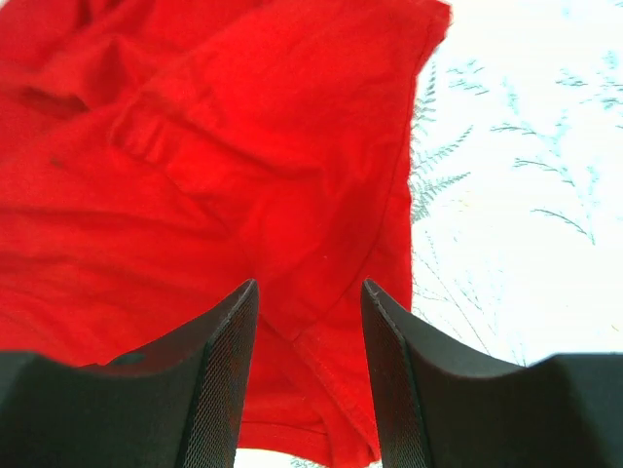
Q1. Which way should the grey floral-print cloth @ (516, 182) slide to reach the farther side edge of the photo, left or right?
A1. left

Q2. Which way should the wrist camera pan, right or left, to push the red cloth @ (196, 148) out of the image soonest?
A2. right

